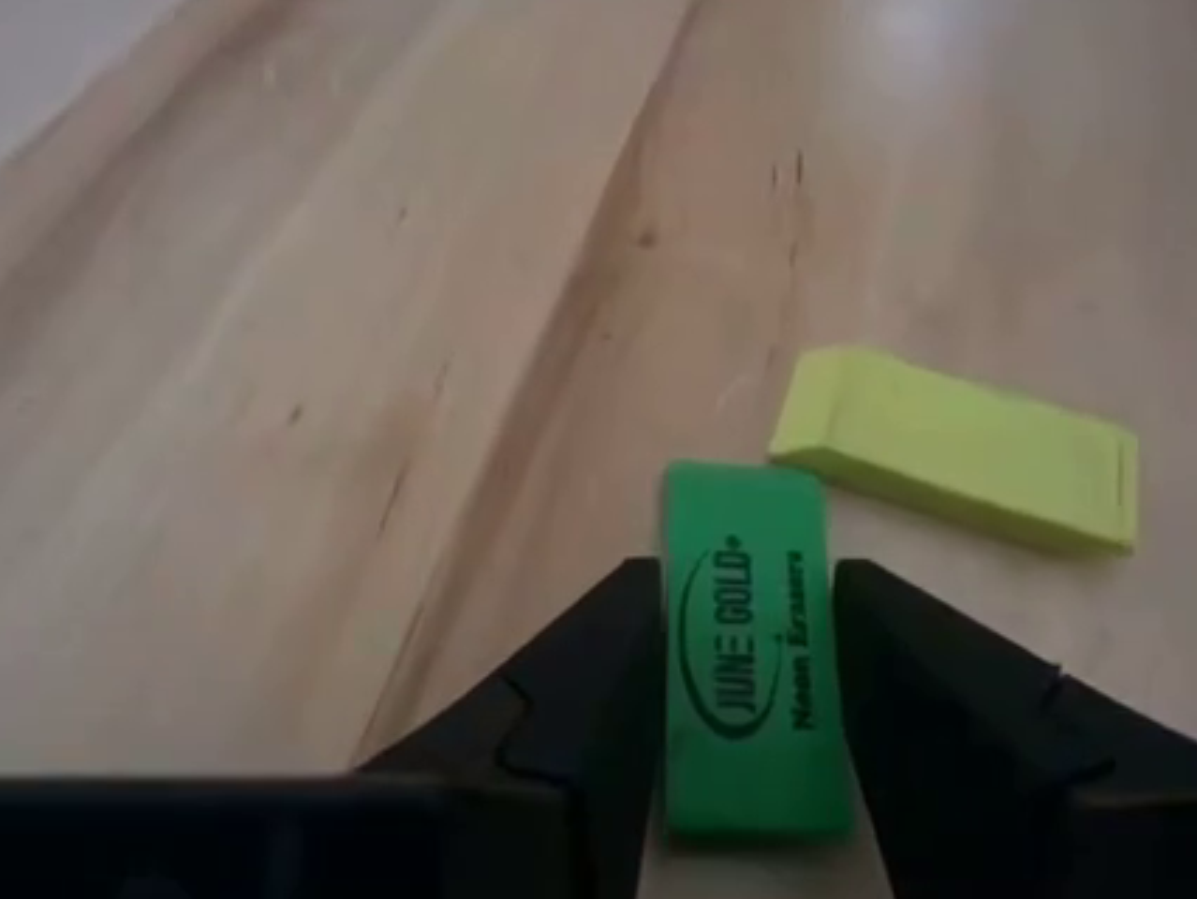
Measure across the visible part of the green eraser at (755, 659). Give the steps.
Real size ≈ 4.6 cm
Edge pixels: (753, 466), (757, 840)
Size in pixels = √((757 - 753)² + (840 - 466)²) = 374 px
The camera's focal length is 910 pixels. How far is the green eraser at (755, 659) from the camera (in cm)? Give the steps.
Distance from the camera = focal length · real size / size in pixels = 910 · 4.6 / 374 = 11.2 cm
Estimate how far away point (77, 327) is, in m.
0.13
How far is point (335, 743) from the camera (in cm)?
10.3
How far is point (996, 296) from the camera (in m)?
0.16
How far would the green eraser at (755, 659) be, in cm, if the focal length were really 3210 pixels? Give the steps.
Distance from the camera = focal length · real size / size in pixels = 3210 · 4.6 / 374 = 39.5 cm
